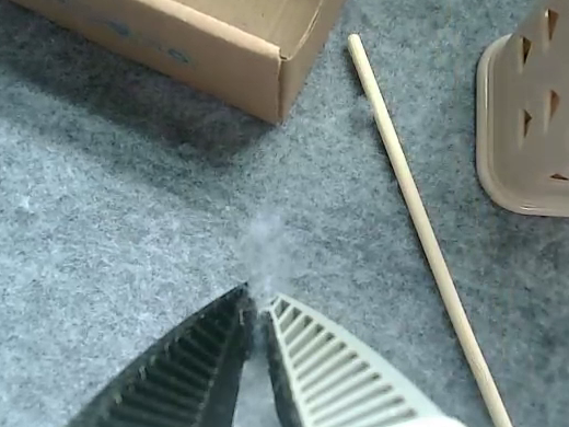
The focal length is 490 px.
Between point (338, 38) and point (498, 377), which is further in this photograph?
point (338, 38)

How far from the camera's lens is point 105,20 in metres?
0.171

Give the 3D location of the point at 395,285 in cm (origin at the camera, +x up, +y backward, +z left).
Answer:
(-2.6, -18.2, -4.1)

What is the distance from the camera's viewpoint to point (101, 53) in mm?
198

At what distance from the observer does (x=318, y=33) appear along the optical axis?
17.0cm

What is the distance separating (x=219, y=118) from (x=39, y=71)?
2.88 inches

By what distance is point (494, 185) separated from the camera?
0.186m

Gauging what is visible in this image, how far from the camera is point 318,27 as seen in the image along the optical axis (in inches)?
6.44

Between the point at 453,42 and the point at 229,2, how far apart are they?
0.092 m

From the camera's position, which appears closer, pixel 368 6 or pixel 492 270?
pixel 492 270

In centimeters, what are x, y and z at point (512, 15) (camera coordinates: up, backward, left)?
(8.0, -20.4, -9.3)

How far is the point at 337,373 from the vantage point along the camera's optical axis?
0.328 ft

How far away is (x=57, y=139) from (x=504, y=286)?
6.97 inches

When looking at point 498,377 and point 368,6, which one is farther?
point 368,6

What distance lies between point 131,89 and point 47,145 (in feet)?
0.126

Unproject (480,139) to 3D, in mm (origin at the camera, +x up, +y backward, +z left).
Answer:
(28, -190, -75)

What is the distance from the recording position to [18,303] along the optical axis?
0.583 feet

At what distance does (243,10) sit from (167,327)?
12.7cm

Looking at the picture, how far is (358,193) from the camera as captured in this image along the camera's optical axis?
0.617 ft

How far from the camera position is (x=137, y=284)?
18.0cm

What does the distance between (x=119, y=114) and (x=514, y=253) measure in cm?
15.9
